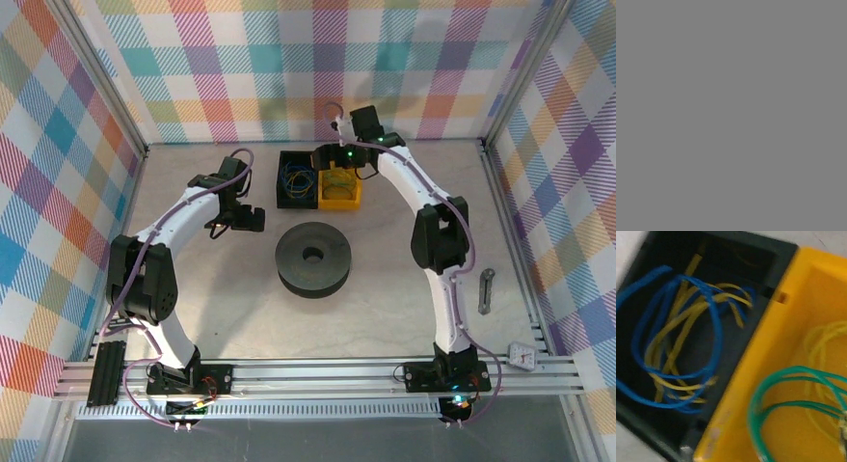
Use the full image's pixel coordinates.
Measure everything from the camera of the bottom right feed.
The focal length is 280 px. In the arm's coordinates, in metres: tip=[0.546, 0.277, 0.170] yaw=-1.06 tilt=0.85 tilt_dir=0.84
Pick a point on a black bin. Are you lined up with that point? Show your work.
Black bin: pixel (723, 239)
Spot straight below the gripper: (778, 420)
Offset right in the picture ≈ -0.017 m
Offset up in the picture ≈ 0.119 m
Picture right, in the arm's axes = (cos(yaw), sin(yaw)) = (cos(-1.06), sin(-1.06)) = (0.489, -0.872)
Picture up, in the arm's axes = (-sin(yaw), cos(yaw)) = (0.872, 0.489)
Move = offset right * picture right + offset up * picture up = -0.017 * (0.489, -0.872) + 0.119 * (0.872, 0.489) = (0.095, 0.073) m
Target = tip + move = (0.546, 0.277) + (0.095, 0.073) = (0.641, 0.350) m
Distance to move = sqrt(0.095^2 + 0.073^2) = 0.120 m
Lined up (within 0.02 m)? 0.120 >= 0.02, so no
